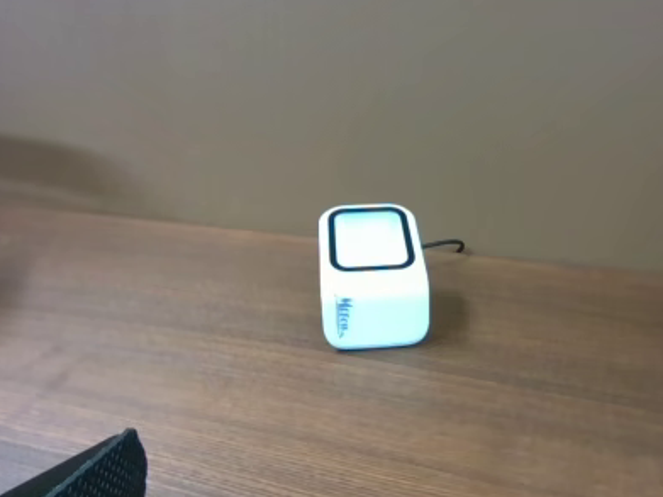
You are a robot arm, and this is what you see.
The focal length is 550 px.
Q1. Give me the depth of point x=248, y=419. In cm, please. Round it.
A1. 40

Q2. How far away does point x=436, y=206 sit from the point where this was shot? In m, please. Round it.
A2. 0.63

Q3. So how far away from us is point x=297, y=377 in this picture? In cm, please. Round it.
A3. 44

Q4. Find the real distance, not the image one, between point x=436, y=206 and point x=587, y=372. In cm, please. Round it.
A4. 27

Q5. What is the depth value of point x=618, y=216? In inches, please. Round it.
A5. 22

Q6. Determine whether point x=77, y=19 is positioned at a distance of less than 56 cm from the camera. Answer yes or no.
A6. No

